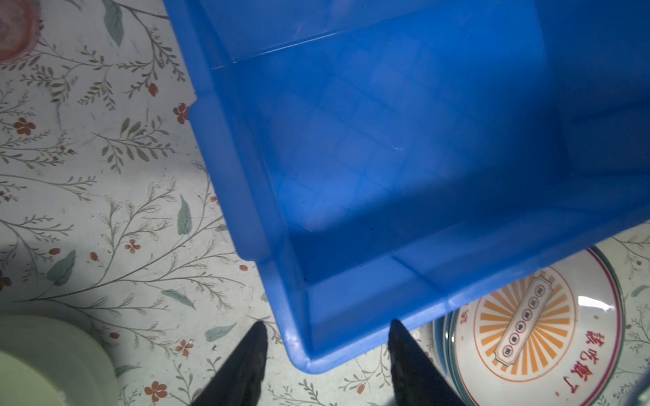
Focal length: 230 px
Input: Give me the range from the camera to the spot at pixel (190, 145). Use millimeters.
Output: approximately 217mm
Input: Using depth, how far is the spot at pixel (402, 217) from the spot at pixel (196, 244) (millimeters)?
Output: approximately 208mm
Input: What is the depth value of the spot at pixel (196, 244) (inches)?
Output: approximately 8.7in
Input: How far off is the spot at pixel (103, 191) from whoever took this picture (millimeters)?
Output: approximately 209mm
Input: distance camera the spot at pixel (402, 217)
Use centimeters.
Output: approximately 24.2cm
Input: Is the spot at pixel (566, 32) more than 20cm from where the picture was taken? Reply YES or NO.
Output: YES
